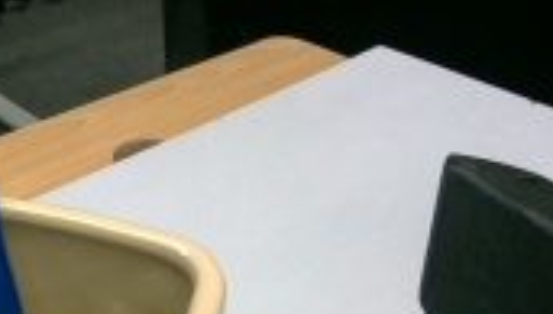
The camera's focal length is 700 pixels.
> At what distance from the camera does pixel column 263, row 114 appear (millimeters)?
~491 millimeters.
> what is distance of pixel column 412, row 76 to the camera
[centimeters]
~57.8 centimeters.
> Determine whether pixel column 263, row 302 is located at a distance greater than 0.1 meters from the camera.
Yes.
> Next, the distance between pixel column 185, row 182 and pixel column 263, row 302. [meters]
~0.104 meters.
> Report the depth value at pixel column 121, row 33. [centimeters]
~223.7 centimeters.
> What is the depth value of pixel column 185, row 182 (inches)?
~16.0 inches.
